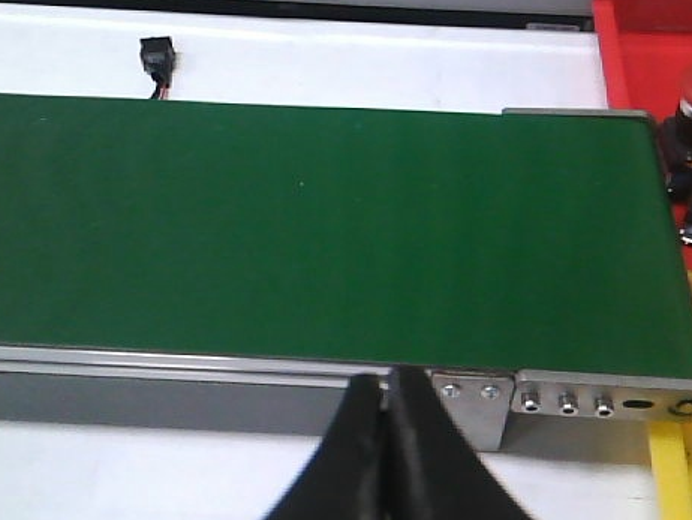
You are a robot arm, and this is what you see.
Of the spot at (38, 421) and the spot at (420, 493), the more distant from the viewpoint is the spot at (38, 421).
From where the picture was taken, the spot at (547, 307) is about 30.5 centimeters away.
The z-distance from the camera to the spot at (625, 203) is 33.5 centimeters.
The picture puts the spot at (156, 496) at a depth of 34.0 centimeters.
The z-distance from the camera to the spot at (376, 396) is 10.3 centimeters.
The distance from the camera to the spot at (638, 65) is 49.4 centimeters.
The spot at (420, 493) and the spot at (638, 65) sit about 48.4 centimeters from each other.
